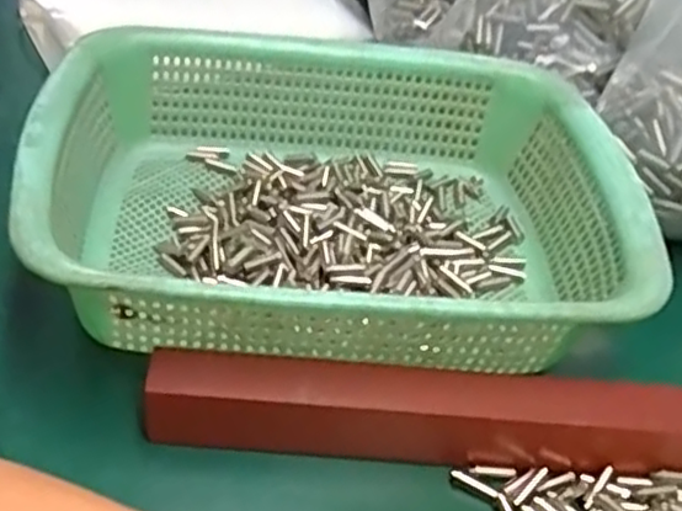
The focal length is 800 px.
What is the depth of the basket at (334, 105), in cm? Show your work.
Opposite edges: (11, 184), (658, 222)
Physical size: about 34.6 cm
Size in pixels = sqrt((658 - 11)^2 + (222 - 184)^2) = 648 px
Depth = focal length * physical size / size in pixels = 800 * 34.6 / 648 = 42.7 cm
